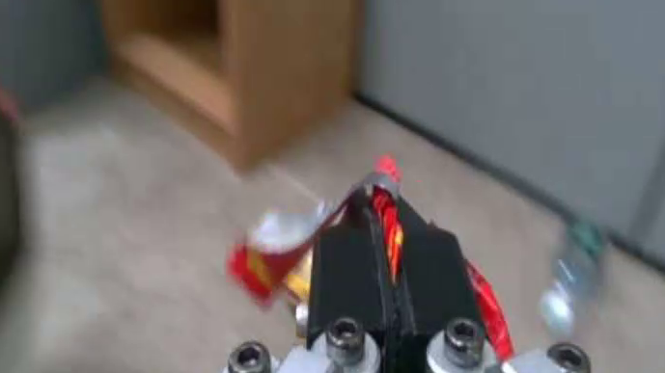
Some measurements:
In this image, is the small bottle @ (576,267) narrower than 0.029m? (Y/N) N.
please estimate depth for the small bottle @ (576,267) That's 66.2cm.
